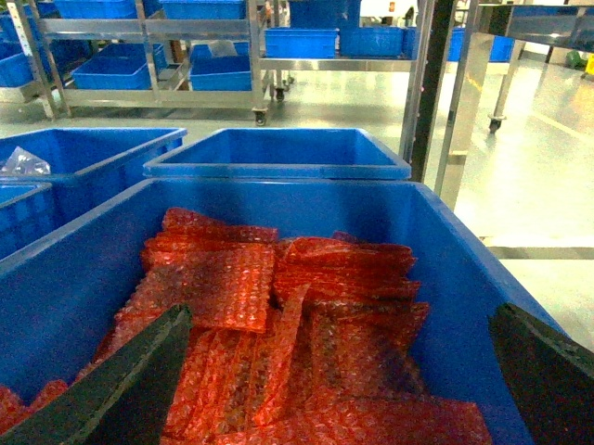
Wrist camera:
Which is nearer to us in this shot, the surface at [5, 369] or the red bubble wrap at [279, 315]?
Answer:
surface at [5, 369]
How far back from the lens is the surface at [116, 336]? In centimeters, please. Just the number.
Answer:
32.2
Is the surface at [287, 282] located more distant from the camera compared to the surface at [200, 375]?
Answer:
Yes.
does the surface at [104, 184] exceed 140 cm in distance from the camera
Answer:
No.
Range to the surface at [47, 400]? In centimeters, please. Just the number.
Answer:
25.2
